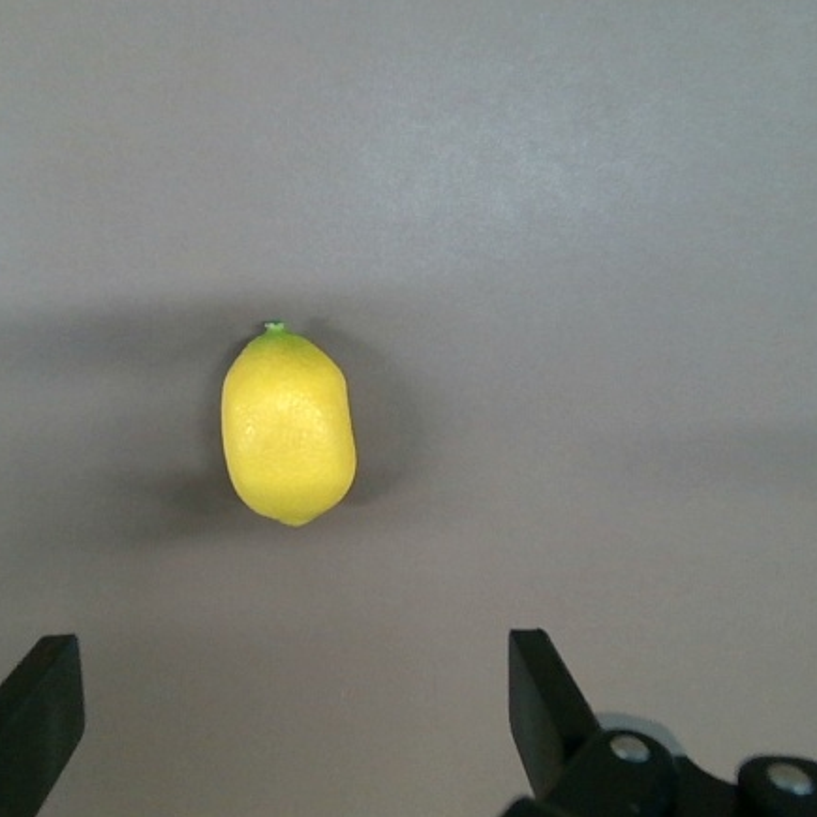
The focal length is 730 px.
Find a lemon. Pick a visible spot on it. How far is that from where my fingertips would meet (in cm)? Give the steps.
Where the fingertips would meet: at (296, 641), depth: about 16.4 cm
Lemon: at (288, 425), depth: about 30.7 cm
Forward = object depth - fingertip depth = 30.7 - 16.4 = 14.3 cm
Right of the fingertips: about -1.3 cm
Down from the fingertips: about -3.9 cm
Total distance = sqrt(forward^2 + right^2 + down^2) = sqrt(14.3^2 + (-1.3)^2 + (-3.9)^2) = 14.9 cm
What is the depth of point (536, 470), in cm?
36.4
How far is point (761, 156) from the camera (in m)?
0.332
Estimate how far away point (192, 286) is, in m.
0.352
